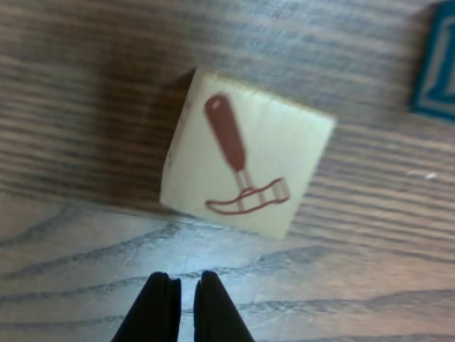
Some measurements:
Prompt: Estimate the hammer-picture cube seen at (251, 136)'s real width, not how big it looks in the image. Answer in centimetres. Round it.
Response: Just about 3 cm.

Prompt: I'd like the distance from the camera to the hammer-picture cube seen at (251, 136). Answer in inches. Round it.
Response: About 3 in from the camera.

